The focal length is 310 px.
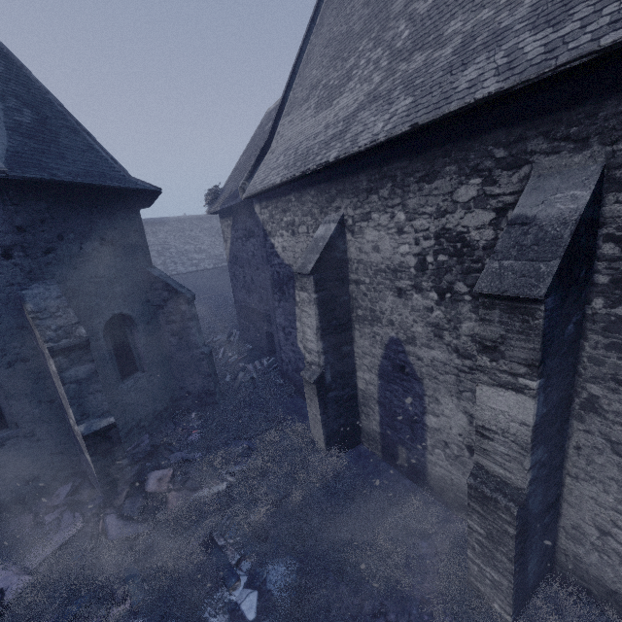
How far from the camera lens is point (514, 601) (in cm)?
397

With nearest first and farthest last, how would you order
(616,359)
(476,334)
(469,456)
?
(616,359) → (476,334) → (469,456)

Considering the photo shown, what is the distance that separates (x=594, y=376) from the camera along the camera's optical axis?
145 inches

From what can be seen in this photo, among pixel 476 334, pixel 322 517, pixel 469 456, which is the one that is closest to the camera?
pixel 476 334

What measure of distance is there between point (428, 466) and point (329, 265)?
15.2 feet

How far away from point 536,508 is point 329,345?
4.42m

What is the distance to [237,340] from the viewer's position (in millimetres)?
16953

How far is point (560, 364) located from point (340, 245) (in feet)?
14.7

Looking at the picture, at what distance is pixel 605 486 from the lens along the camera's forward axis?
12.6 ft

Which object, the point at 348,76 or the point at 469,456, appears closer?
the point at 469,456

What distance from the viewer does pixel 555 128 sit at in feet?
11.4

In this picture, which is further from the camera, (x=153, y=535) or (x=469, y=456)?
(x=153, y=535)

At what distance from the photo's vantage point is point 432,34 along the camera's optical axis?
5.22 m

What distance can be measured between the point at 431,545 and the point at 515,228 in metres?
5.49

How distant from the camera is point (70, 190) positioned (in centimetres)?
728

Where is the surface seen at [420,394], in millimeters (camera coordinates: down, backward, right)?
(1630, -6102, 2145)

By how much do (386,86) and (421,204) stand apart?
243 cm

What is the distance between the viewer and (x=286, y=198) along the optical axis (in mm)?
8672

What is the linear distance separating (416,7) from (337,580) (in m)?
10.3

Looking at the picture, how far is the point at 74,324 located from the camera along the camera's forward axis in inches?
253

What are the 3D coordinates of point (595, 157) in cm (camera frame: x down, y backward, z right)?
(-160, -325, 297)

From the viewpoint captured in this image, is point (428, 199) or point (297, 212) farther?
point (297, 212)

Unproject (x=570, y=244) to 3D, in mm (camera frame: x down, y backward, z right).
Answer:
(-648, -3027, 2521)
